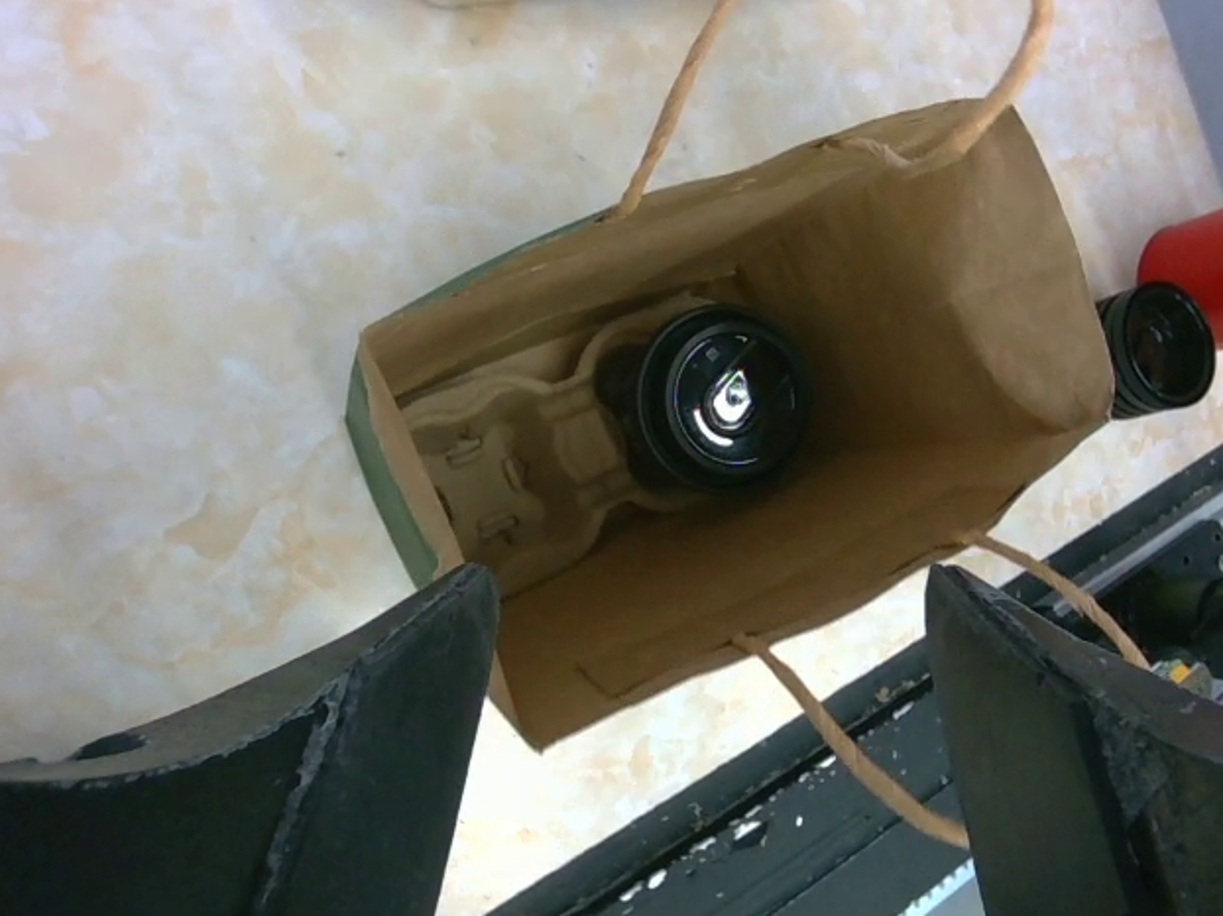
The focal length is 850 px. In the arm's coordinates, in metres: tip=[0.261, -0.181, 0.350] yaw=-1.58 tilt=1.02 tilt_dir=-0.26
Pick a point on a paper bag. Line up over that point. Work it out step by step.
Paper bag: at (911, 268)
Going straight down, the gripper lands at: (474, 566)
Gap right in the image ≈ 0.127 m
Gap up in the image ≈ 0.111 m
Image right, in the arm's axes = (cos(yaw), sin(yaw)) = (cos(-1.58), sin(-1.58)) = (-0.009, -1.000)
Image up, in the arm's axes = (-sin(yaw), cos(yaw)) = (1.000, -0.009)
Move = gap right × image right + gap up × image up = 0.127 × (-0.009, -1.000) + 0.111 × (1.000, -0.009) = (0.110, -0.128) m
New position = tip + move = (0.261, -0.181) + (0.110, -0.128) = (0.371, -0.309) m
Length of the move = √(0.110² + (-0.128)²) = 0.169 m
Already lined up (within 0.02 m)? 0.169 ≥ 0.02, so no
